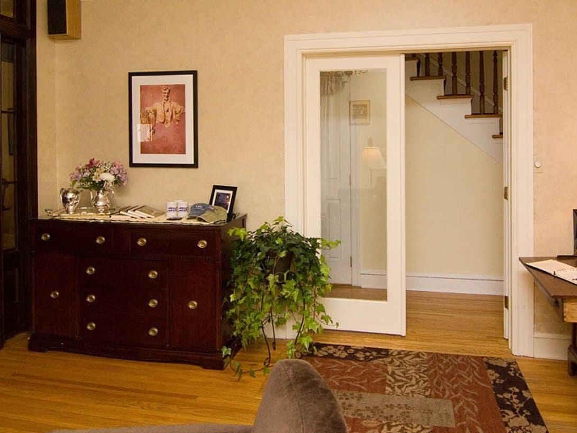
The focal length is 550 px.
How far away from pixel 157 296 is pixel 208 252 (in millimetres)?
474

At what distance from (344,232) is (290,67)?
1.29 meters

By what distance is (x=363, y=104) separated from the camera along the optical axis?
4.09 meters

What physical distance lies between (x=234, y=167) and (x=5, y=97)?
1.71 metres

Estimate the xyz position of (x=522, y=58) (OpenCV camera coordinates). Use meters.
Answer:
(1.55, -1.04, 3.54)

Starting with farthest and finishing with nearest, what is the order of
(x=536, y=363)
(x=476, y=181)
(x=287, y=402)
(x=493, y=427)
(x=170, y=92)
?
(x=476, y=181) > (x=170, y=92) > (x=536, y=363) > (x=493, y=427) > (x=287, y=402)

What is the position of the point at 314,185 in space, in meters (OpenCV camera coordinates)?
(0.20, -0.24, 4.12)

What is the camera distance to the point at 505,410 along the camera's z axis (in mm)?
2880

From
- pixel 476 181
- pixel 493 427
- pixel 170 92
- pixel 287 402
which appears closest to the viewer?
pixel 287 402

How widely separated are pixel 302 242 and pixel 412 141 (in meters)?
2.33

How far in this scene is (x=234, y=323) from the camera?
3.83m

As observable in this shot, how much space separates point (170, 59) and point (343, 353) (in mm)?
2519

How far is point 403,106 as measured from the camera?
398cm

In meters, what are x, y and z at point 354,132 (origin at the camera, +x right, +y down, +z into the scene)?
(0.50, -0.64, 4.12)

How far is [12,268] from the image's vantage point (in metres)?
4.20

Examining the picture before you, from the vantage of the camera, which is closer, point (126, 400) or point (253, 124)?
point (126, 400)

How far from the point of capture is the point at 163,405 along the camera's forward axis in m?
3.07

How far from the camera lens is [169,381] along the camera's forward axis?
11.2ft

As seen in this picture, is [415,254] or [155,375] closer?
[155,375]

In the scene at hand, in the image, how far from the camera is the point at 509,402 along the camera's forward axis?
9.74ft

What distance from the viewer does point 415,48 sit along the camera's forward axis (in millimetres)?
3753

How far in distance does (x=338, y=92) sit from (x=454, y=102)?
165 cm
